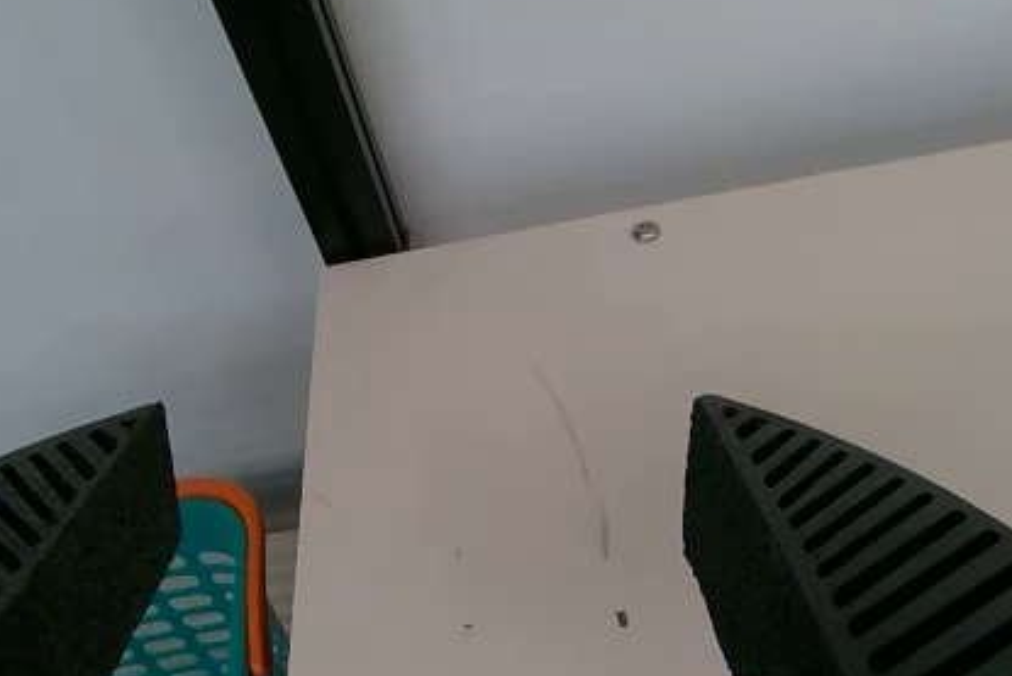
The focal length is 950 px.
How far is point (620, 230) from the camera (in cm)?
48.3
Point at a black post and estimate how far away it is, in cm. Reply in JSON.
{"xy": [279, 67], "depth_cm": 41.8}
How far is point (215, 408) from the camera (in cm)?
66.0
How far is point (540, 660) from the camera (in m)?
0.349
